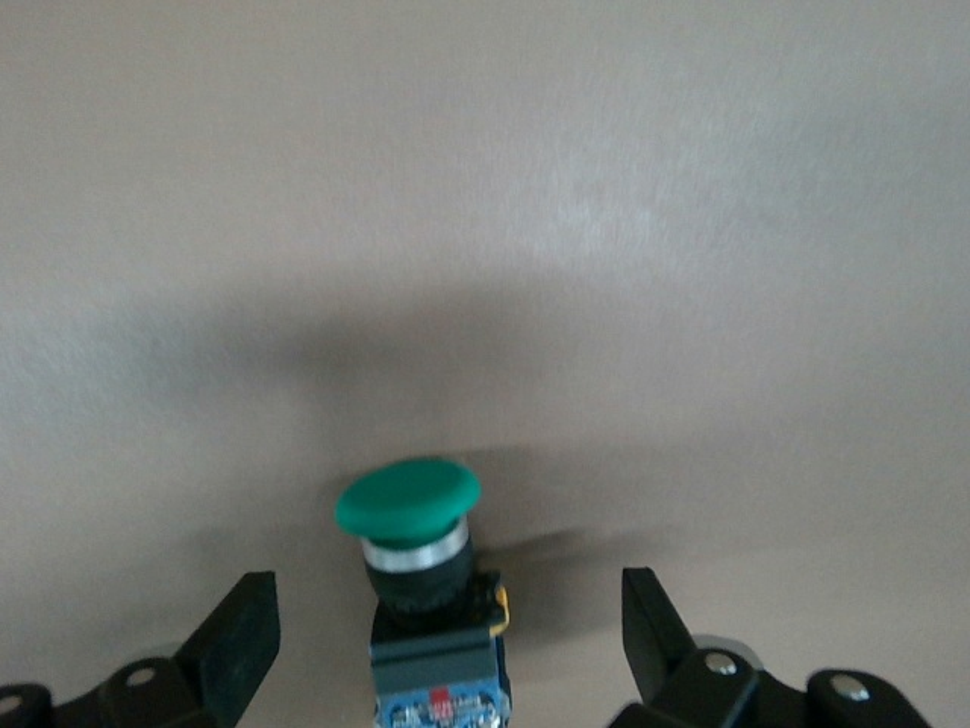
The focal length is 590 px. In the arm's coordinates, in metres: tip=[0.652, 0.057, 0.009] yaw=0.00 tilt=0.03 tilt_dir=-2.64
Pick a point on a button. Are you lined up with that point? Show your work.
Button: pixel (422, 583)
Spot straight below the gripper: (449, 580)
Gap right in the image ≈ -0.007 m
Gap up in the image ≈ 0.003 m
Image right, in the arm's axes = (cos(yaw), sin(yaw)) = (cos(0.00), sin(0.00)) = (1.000, 0.000)
Image up, in the arm's axes = (-sin(yaw), cos(yaw)) = (0.000, 1.000)
Move = gap right * image right + gap up * image up = -0.007 * (1.000, 0.000) + 0.003 * (0.000, 1.000) = (-0.007, 0.003) m
Target = tip + move = (0.652, 0.057) + (-0.007, 0.003) = (0.645, 0.060) m
Length of the move = sqrt((-0.007)^2 + 0.003^2) = 0.008 m
Lined up (within 0.02 m)? 0.008 < 0.02, so yes
